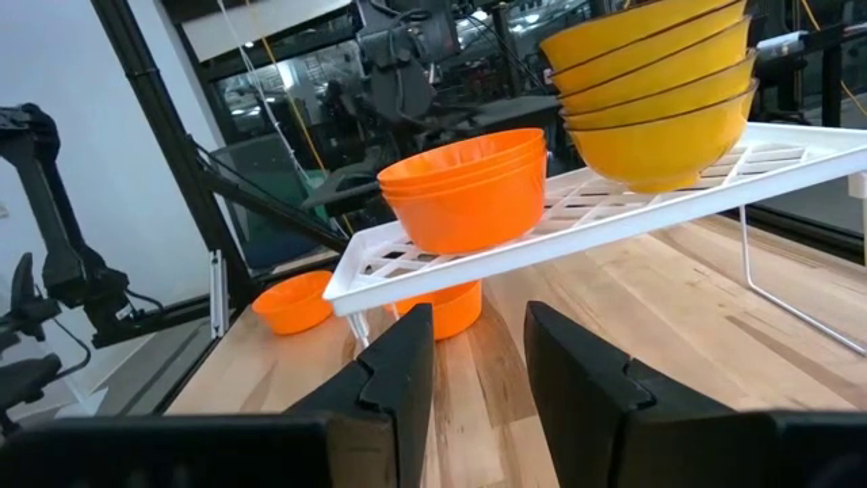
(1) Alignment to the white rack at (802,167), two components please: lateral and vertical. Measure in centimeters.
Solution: Right 20.6 cm, up 0.9 cm
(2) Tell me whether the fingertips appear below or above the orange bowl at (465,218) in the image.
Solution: Below
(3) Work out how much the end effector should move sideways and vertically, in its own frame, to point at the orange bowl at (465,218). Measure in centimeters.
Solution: Right 0.7 cm, down 2.4 cm
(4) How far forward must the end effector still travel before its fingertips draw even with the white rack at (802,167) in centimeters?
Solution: Approx. 16.2 cm
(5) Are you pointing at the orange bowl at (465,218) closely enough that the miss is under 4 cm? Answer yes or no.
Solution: Yes
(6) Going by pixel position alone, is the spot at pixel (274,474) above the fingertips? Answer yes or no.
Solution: No
